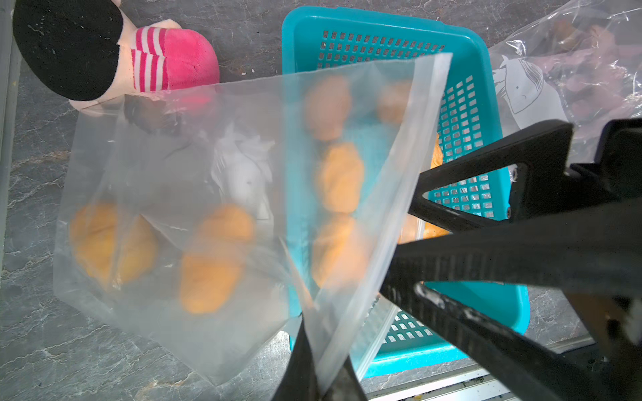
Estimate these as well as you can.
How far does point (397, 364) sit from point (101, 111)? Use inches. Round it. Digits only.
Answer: 17
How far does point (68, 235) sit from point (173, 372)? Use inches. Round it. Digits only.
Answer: 8
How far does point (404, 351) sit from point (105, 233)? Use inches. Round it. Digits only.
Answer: 14
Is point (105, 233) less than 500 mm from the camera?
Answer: Yes
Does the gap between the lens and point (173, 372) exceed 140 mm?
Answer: Yes
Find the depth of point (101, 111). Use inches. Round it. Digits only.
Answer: 11
